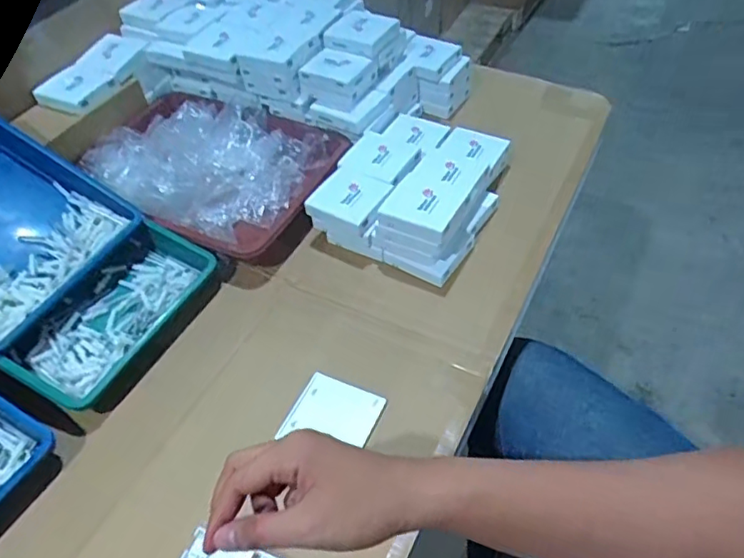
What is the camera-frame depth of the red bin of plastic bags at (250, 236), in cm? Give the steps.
Edge pixels: (127, 121), (327, 176)
Actual size across the line of sight ≈ 29.6 cm
Size in pixels = sqrt((327 - 127)^2 + (176 - 121)^2) = 207 px
Focal length ≈ 570 px
Distance from the camera = focal length * actual size / size in pixels = 570 * 29.6 / 207 = 81.5 cm
